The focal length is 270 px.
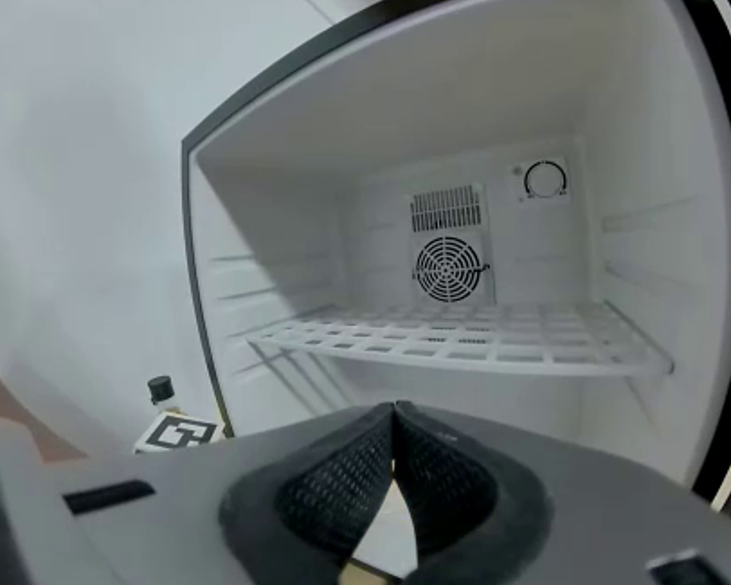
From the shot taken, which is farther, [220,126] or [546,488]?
[220,126]

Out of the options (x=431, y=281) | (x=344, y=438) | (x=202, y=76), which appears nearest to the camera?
(x=344, y=438)

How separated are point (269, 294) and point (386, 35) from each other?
0.872 feet

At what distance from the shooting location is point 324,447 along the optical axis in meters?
0.082

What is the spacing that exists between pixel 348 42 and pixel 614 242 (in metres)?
0.239

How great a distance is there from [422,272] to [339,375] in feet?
0.642

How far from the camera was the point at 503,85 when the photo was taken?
0.449 ft

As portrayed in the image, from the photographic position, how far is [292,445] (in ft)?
0.274

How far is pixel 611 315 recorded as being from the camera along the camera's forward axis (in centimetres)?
17.1

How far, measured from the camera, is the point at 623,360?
0.107 m

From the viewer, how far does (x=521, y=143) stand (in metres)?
0.230

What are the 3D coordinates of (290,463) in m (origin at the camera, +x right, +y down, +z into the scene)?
(-0.022, 0.050, 0.073)

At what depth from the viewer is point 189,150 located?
223 millimetres

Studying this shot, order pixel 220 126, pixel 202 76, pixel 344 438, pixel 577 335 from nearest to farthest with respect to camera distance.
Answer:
1. pixel 344 438
2. pixel 577 335
3. pixel 220 126
4. pixel 202 76

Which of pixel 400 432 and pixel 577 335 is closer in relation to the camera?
pixel 400 432

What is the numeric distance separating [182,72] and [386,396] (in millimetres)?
754

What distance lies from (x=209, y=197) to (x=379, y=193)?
200mm

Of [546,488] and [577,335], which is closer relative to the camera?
[546,488]

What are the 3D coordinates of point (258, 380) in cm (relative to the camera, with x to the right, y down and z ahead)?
(-11.8, 9.7, 28.9)

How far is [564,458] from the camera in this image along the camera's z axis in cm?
6.1

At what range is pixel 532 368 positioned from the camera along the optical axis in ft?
0.430

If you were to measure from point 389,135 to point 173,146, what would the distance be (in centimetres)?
48.8

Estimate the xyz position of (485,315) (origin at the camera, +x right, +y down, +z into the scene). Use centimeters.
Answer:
(11.6, 2.5, 25.0)
